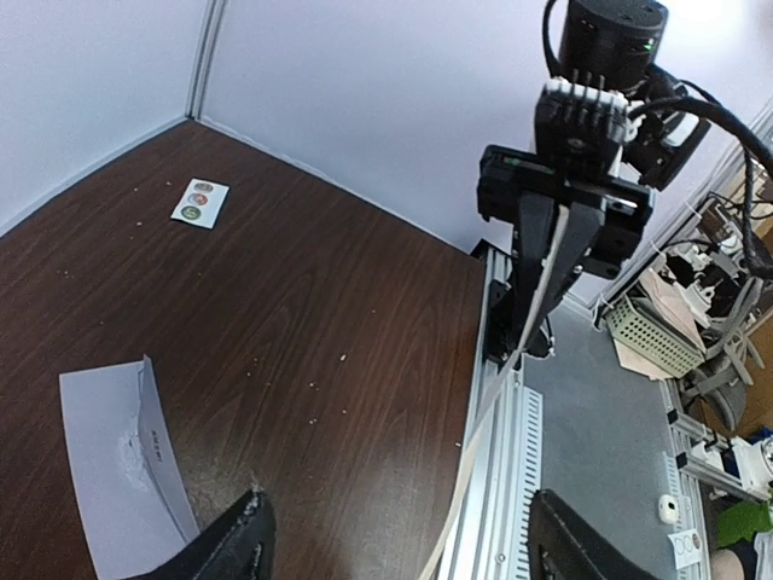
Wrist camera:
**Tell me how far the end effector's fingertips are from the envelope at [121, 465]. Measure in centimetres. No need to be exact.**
36

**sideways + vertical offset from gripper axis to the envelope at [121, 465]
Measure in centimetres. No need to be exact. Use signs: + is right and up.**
-27, -18

